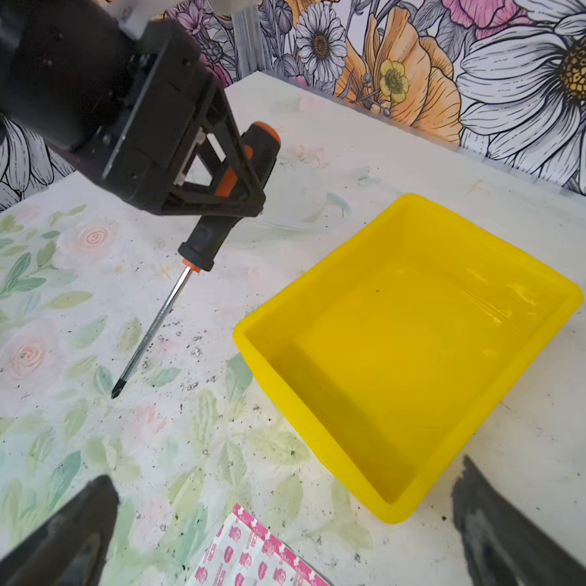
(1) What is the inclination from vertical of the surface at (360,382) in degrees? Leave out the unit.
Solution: 89
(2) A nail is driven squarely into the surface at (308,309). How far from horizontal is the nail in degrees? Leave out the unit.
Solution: 1
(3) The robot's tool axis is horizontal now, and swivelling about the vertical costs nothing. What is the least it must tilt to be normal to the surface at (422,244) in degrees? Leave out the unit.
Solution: 2
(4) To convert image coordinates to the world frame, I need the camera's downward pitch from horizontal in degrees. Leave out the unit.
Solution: 53
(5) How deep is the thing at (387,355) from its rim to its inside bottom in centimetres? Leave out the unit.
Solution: 7.3
